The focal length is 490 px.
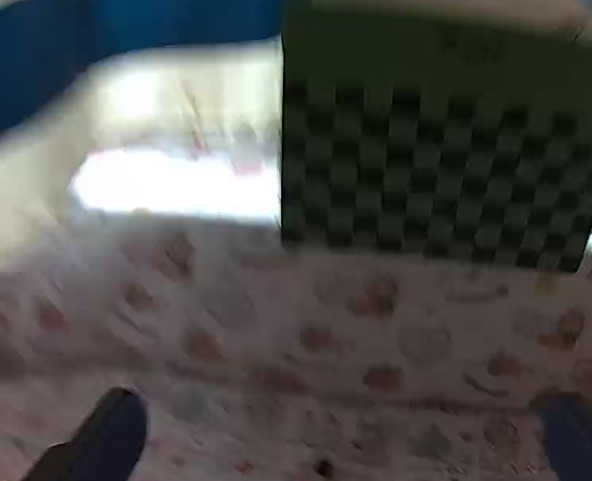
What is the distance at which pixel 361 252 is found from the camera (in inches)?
11.10

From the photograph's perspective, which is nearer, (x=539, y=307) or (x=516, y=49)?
(x=516, y=49)

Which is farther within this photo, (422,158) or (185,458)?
(185,458)

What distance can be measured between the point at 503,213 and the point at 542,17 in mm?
101

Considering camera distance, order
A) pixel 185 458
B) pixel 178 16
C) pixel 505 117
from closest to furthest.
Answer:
1. pixel 505 117
2. pixel 178 16
3. pixel 185 458

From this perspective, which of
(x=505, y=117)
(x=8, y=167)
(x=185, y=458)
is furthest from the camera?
(x=185, y=458)

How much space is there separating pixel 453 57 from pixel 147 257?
0.220 m

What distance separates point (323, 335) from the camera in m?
0.318

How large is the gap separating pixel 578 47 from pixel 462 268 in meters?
0.145

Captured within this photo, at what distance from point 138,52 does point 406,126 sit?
0.473ft

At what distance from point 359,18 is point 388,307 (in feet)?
0.577

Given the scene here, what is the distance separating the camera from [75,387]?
33.3 centimetres

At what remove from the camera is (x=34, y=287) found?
1.102 ft

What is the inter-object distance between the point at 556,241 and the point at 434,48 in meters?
0.122

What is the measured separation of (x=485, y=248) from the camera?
9.66 inches

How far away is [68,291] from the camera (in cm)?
33.3

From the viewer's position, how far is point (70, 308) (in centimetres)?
34.0

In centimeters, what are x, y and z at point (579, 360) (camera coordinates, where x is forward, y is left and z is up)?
(29.6, -19.9, -8.5)

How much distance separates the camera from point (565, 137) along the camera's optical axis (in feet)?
0.677

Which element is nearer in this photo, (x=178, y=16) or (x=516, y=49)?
(x=516, y=49)

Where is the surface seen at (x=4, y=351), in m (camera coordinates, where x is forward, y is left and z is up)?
(0.375, 0.264, -0.096)

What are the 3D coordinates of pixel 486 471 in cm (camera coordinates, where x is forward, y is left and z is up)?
(26.5, -11.7, -14.5)

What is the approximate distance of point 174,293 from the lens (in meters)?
0.321
